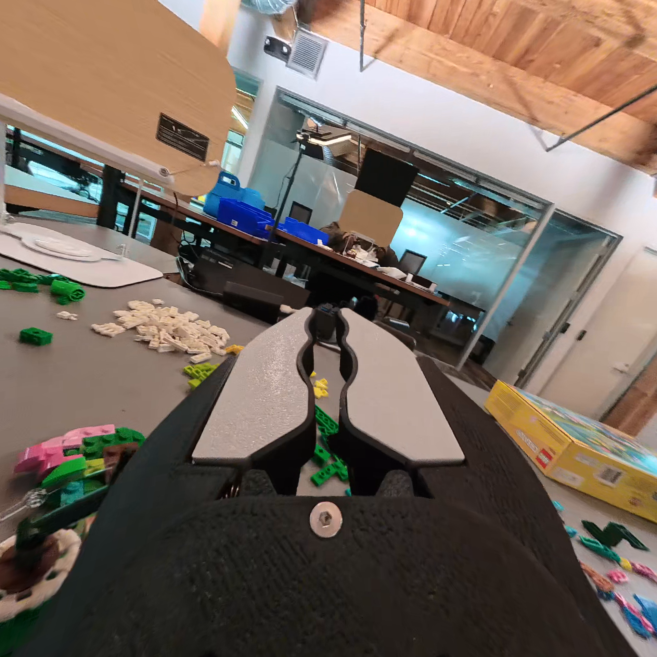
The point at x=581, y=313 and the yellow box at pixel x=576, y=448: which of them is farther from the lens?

The point at x=581, y=313.

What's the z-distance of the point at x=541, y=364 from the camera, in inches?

153.0 inches.

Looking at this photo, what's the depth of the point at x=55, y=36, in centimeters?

33.2 centimeters.

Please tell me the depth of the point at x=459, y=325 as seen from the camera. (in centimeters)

439.6 centimeters.

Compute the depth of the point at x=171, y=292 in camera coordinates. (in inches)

17.3 inches.

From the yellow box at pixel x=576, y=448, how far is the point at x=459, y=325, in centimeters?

442.2 centimeters.

